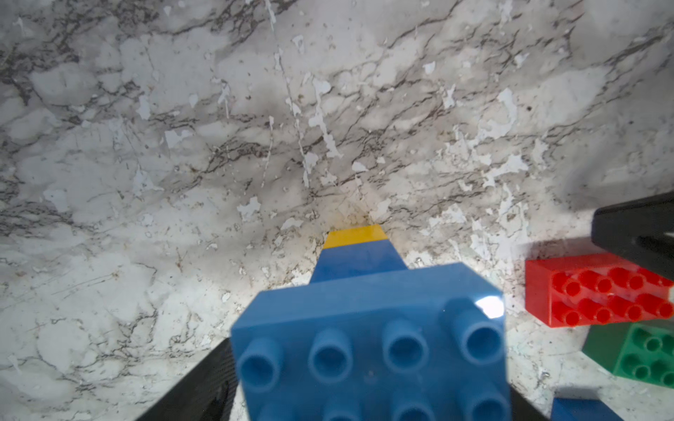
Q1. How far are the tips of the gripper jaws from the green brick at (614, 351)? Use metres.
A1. about 0.168 metres

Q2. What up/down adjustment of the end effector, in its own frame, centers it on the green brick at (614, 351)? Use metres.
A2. 0.041 metres down

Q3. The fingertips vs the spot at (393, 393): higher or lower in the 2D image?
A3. higher

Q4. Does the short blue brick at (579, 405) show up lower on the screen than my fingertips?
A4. yes

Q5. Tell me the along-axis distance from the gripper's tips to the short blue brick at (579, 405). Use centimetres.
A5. about 2.2 centimetres

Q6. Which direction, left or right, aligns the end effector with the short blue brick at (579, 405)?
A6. right

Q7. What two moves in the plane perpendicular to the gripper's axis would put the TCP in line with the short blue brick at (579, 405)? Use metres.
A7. 0.158 metres right; 0.087 metres down

